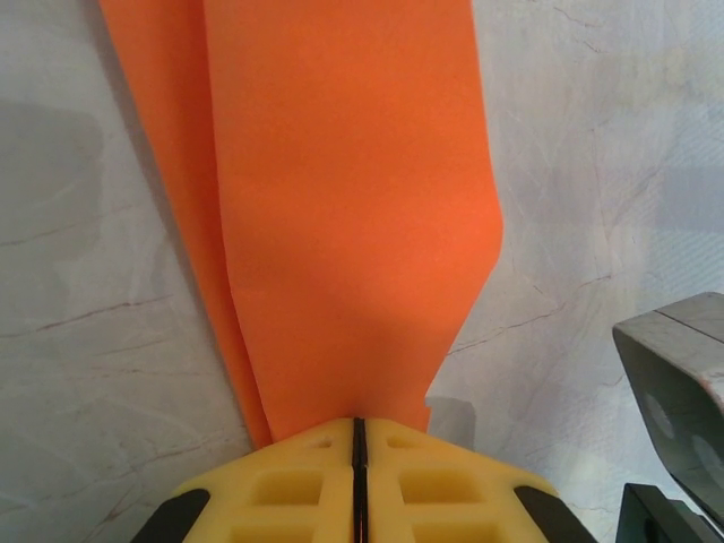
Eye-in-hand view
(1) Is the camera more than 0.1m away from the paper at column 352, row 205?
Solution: nope
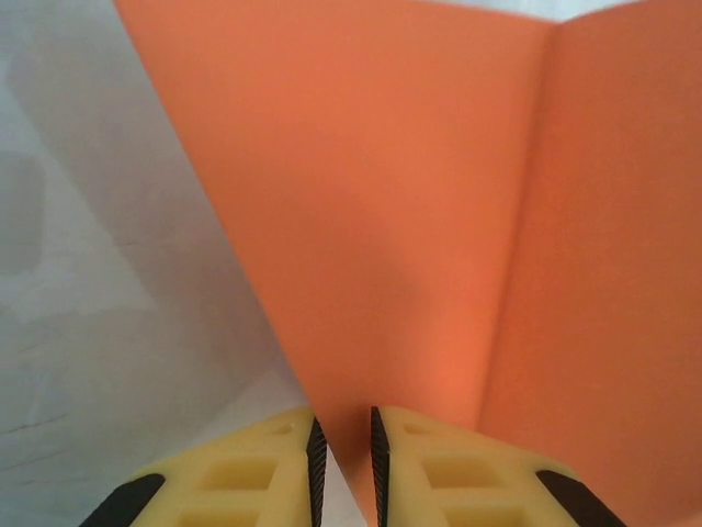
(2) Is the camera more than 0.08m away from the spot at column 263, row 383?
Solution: yep
